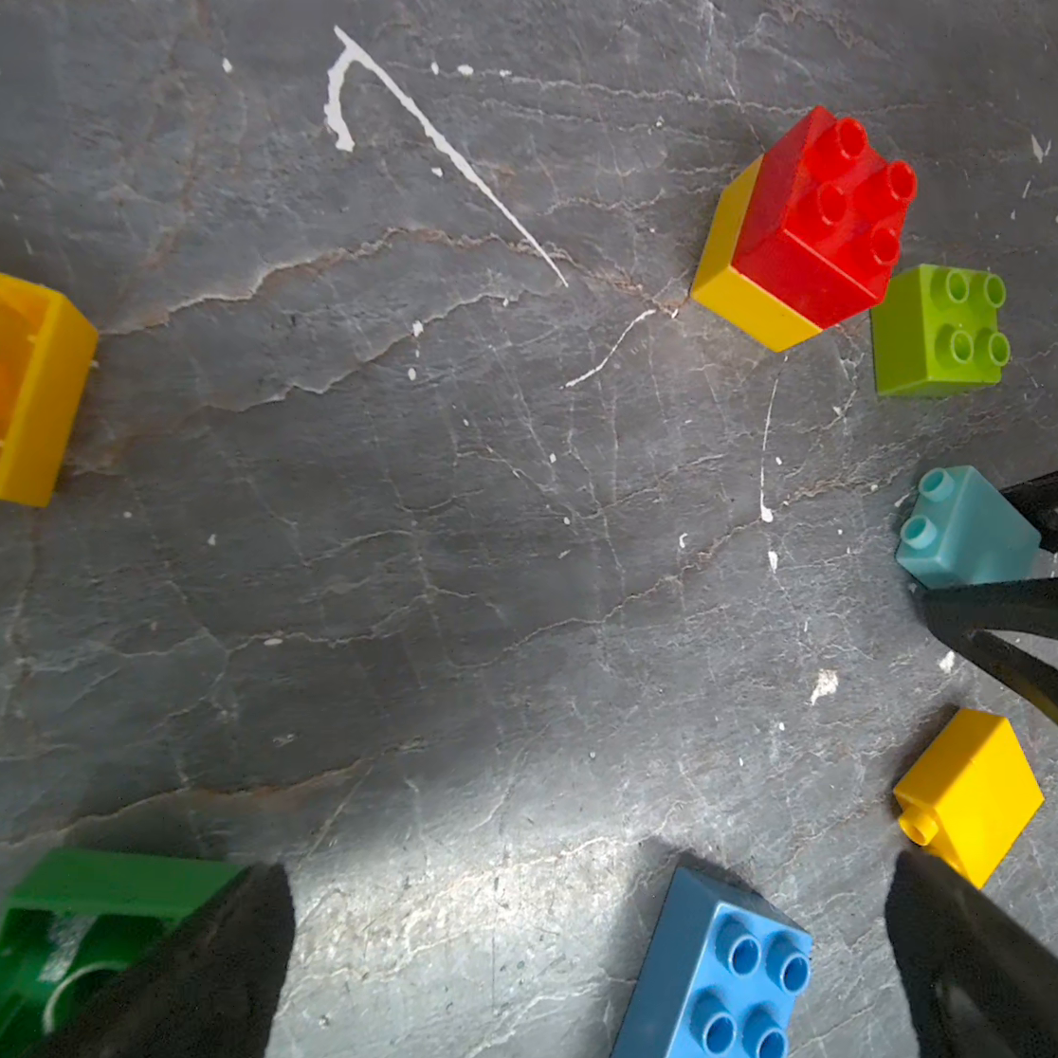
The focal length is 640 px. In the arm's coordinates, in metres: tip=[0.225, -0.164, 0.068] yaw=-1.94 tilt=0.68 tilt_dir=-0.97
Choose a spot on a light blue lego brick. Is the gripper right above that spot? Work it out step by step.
Light blue lego brick: pixel (704, 1032)
Going straight down, the gripper lands at: (493, 798)
Error right in the picture ≈ 0.041 m
Error up in the picture ≈ -0.046 m
Picture right, in the arm's axes = (cos(yaw), sin(yaw)) = (cos(-1.94), sin(-1.94)) = (-0.361, -0.933)
Picture up, in the arm's axes = (-sin(yaw), cos(yaw)) = (0.933, -0.361)
Move = error right × picture right + error up × picture up = 0.041 × (-0.361, -0.933) + (-0.046) × (0.933, -0.361) = (-0.058, -0.022) m
New position = tip + move = (0.225, -0.164) + (-0.058, -0.022) = (0.167, -0.186) m
Distance to move = √((-0.058)² + (-0.022)²) = 0.062 m
Lined up (within 0.02 m)? 0.062 ≥ 0.02, so no
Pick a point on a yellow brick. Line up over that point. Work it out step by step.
Yellow brick: pixel (970, 795)
Going straight down, the gripper lands at: (493, 798)
Error right in the picture ≈ 0.139 m
Error up in the picture ≈ -0.012 m
Picture right, in the arm's axes = (cos(yaw), sin(yaw)) = (cos(-1.94), sin(-1.94)) = (-0.361, -0.933)
Picture up, in the arm's axes = (-sin(yaw), cos(yaw)) = (0.933, -0.361)
Move = error right × picture right + error up × picture up = 0.139 × (-0.361, -0.933) + (-0.012) × (0.933, -0.361) = (-0.061, -0.125) m
New position = tip + move = (0.225, -0.164) + (-0.061, -0.125) = (0.164, -0.289) m
Distance to move = √((-0.061)² + (-0.125)²) = 0.139 m
Already lined up (within 0.02 m)? 0.139 ≥ 0.02, so no
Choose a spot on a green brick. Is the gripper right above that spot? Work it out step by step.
Green brick: pixel (939, 341)
Going straight down, the gripper lands at: (493, 798)
Error right in the picture ≈ 0.123 m
Error up in the picture ≈ 0.110 m
Picture right, in the arm's axes = (cos(yaw), sin(yaw)) = (cos(-1.94), sin(-1.94)) = (-0.361, -0.933)
Picture up, in the arm's axes = (-sin(yaw), cos(yaw)) = (0.933, -0.361)
Move = error right × picture right + error up × picture up = 0.123 × (-0.361, -0.933) + 0.110 × (0.933, -0.361) = (0.058, -0.154) m
New position = tip + move = (0.225, -0.164) + (0.058, -0.154) = (0.283, -0.318) m
Distance to move = √(0.058² + (-0.154)²) = 0.165 m
Lined up (within 0.02 m)? 0.165 ≥ 0.02, so no
